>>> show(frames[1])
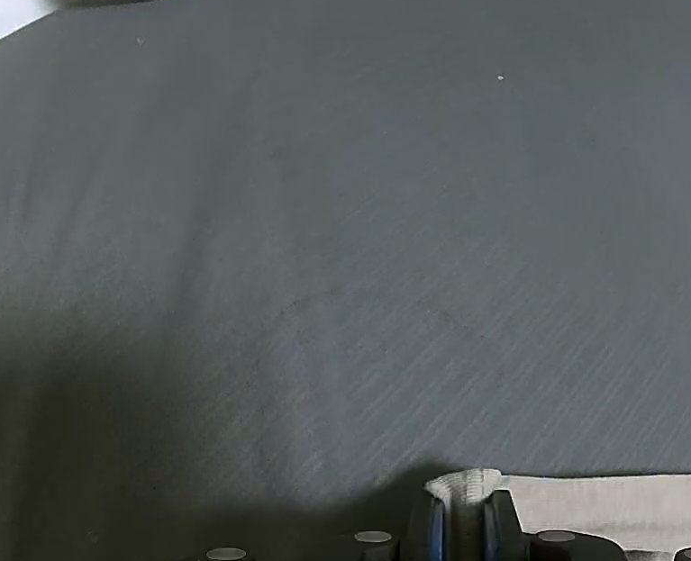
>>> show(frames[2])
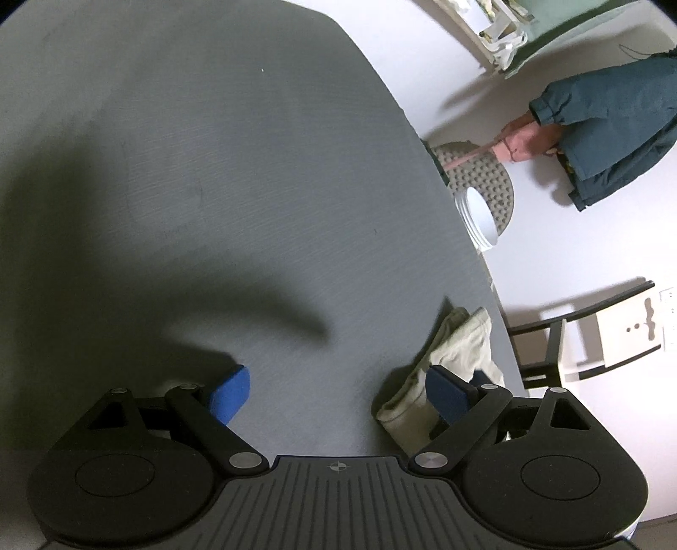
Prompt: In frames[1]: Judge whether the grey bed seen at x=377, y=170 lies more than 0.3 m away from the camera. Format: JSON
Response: {"result": false}

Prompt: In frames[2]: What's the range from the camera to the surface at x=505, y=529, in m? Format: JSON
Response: {"result_m": 0.038}

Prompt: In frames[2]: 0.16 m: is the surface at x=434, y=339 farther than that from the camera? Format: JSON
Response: {"result": true}

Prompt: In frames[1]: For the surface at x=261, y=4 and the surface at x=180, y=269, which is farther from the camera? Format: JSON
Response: {"result": "surface at x=261, y=4"}

